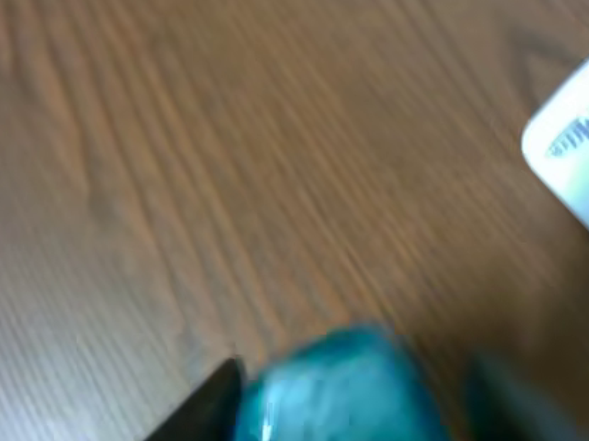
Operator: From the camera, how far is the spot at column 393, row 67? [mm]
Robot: 248 mm.
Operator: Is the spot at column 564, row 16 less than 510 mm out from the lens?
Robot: Yep.
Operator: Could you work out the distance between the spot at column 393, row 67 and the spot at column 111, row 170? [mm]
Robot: 155 mm.
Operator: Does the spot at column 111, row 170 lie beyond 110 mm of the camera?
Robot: Yep.
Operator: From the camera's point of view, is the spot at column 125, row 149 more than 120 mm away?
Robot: Yep.
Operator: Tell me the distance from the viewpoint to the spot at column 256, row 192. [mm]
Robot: 227 mm.
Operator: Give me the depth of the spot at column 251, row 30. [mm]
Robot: 258 mm.
